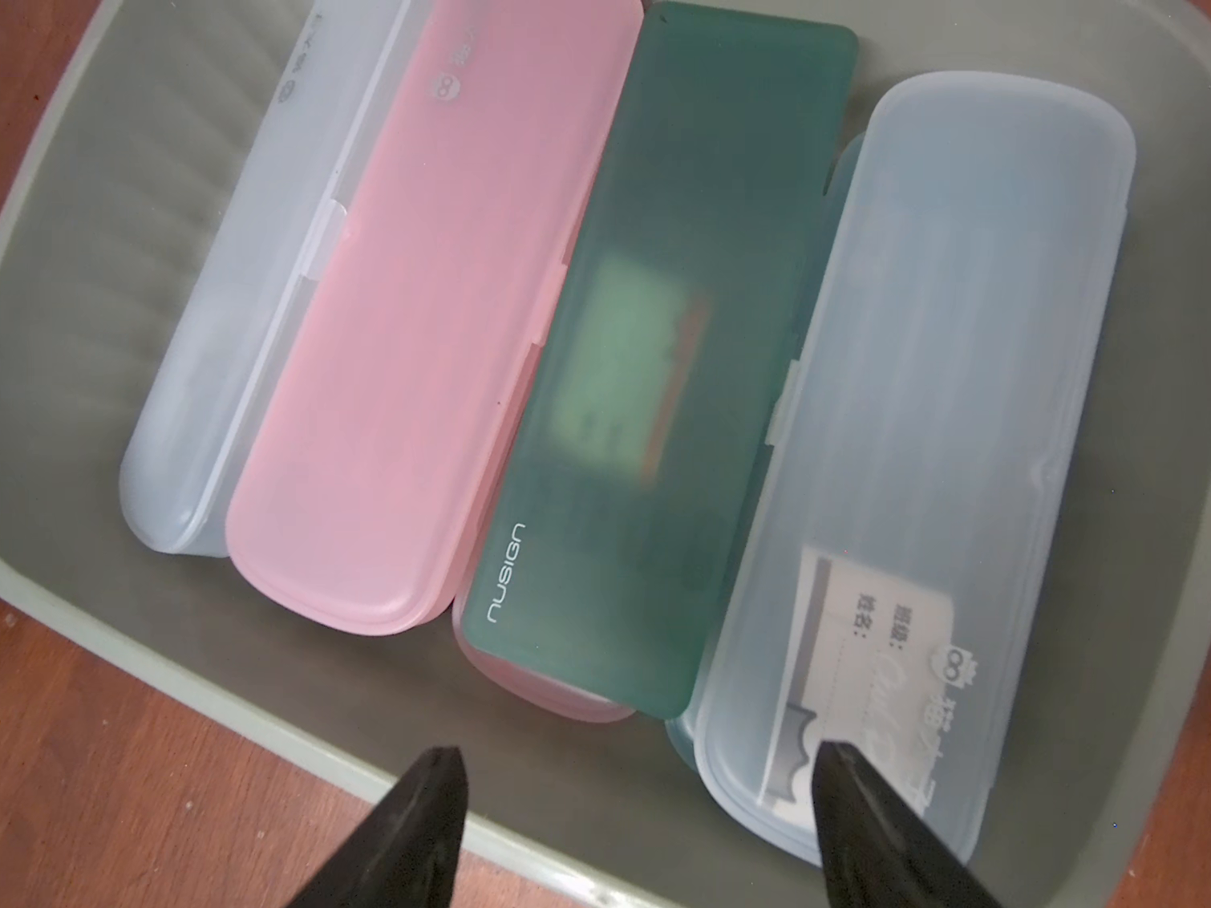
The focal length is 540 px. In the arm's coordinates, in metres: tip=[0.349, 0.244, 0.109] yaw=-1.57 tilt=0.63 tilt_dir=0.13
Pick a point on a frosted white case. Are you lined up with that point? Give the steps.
Frosted white case: at (232, 291)
Where the gripper would land, going straight down: (668, 707)
Error right in the picture ≈ -0.155 m
Error up in the picture ≈ 0.122 m
Picture right, in the arm's axes = (cos(yaw), sin(yaw)) = (cos(-1.57), sin(-1.57)) = (0.001, -1.000)
Picture up, in the arm's axes = (-sin(yaw), cos(yaw)) = (1.000, 0.001)
Move = error right × picture right + error up × picture up = -0.155 × (0.001, -1.000) + 0.122 × (1.000, 0.001) = (0.122, 0.155) m
Target = tip + move = (0.349, 0.244) + (0.122, 0.155) = (0.471, 0.399) m
Distance to move = √(0.122² + 0.155²) = 0.197 m
Lined up (within 0.02 m)? 0.197 ≥ 0.02, so no
